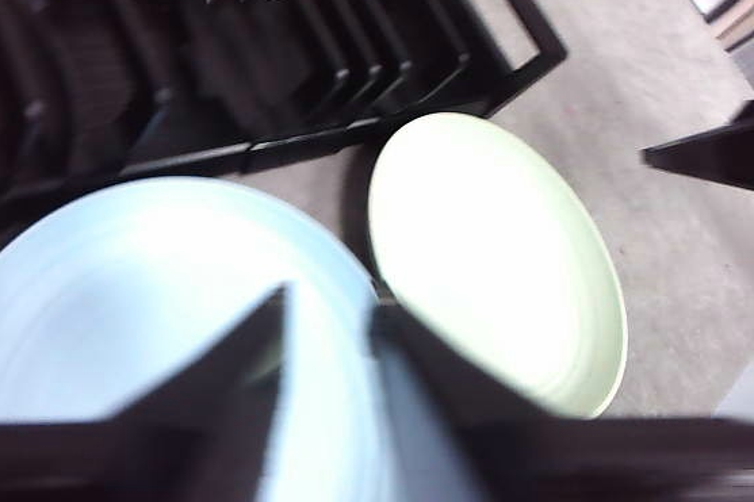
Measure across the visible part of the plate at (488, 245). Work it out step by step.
Actual size ≈ 19.9 cm
Opposite edges: (382, 152), (625, 362)
Size in pixels = sqrt((625 - 382)^2 + (362 - 152)^2) = 321 px
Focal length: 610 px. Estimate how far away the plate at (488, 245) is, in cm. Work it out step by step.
Distance = focal length * actual size / size in pixels = 610 * 19.9 / 321 = 37.8 cm
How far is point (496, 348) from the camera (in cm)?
36.6
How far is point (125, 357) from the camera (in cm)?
25.9
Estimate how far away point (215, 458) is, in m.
0.08
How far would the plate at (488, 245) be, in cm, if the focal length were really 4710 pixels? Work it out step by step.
Distance = focal length * actual size / size in pixels = 4710 * 19.9 / 321 = 292.0 cm
